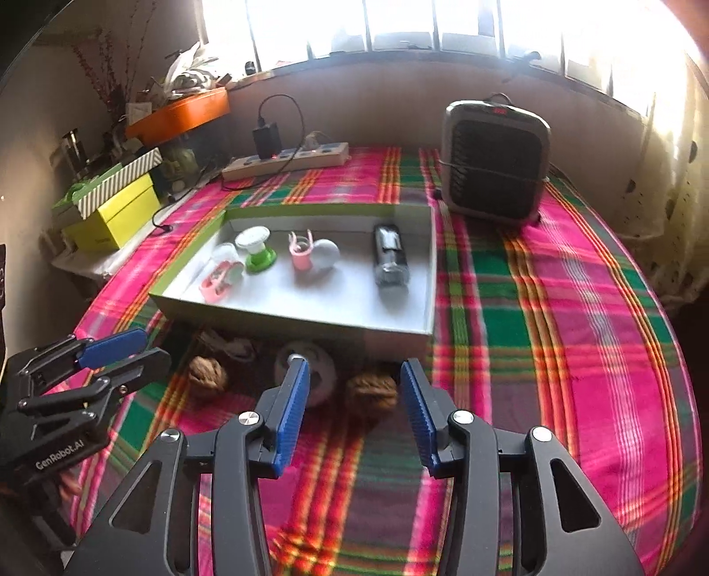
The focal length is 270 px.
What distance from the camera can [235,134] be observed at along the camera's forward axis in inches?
22.46

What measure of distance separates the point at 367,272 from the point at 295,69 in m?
0.55

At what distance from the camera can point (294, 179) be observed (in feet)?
1.36

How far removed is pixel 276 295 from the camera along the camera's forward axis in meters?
0.23

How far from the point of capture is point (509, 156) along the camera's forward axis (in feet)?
0.68

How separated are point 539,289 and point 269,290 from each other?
239mm

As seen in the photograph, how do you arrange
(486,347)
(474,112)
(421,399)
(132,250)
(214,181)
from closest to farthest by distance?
(421,399) < (486,347) < (474,112) < (132,250) < (214,181)

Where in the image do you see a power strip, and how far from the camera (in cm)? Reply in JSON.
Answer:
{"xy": [288, 160], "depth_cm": 44.1}

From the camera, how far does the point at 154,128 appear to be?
1.315 ft

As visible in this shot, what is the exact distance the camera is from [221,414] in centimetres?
15.7

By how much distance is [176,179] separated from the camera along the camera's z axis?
516mm

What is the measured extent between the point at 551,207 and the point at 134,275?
60.4 cm

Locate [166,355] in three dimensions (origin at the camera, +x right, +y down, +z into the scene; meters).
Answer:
(-0.111, 0.035, 0.134)

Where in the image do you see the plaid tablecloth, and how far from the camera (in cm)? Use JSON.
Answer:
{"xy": [554, 310], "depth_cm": 18.1}

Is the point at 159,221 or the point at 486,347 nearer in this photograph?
the point at 486,347

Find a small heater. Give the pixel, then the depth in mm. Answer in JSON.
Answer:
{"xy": [494, 161], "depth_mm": 217}

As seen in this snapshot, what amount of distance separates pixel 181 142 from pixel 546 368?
71.9 centimetres

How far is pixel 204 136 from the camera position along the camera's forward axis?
0.50 m

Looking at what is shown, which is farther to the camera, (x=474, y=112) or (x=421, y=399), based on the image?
(x=474, y=112)

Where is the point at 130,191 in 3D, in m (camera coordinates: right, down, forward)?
(-0.430, -0.205, 0.369)
